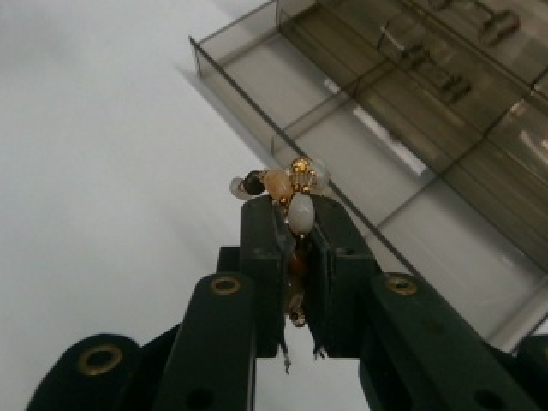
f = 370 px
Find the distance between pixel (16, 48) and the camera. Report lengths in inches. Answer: Pixel (16, 48) sits about 9.7 in away.
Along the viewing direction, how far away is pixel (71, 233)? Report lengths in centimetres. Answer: It's roughly 19.5 cm from the lens.
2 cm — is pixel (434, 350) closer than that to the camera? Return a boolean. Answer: False
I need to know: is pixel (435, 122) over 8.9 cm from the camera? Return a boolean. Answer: True
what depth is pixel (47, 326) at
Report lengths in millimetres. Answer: Around 175 mm.
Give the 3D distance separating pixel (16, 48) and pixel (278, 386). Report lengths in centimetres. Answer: I'd say 27.2 cm.
